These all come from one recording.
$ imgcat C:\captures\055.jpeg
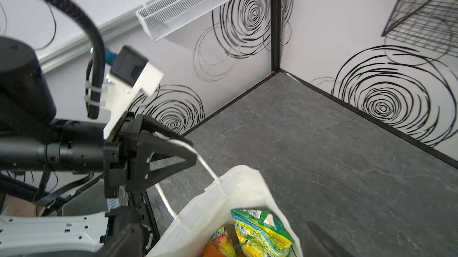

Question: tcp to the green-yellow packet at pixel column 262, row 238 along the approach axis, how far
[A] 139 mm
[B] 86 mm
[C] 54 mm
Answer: [A]

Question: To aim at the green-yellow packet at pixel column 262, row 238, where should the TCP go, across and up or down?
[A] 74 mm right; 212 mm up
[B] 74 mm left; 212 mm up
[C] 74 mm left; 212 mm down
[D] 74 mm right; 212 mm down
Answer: [D]

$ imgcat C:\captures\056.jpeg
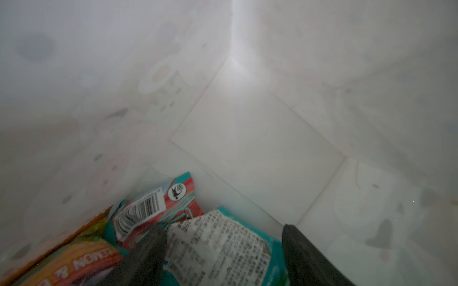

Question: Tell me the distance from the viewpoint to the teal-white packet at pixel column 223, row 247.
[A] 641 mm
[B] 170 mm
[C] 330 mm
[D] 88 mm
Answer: [D]

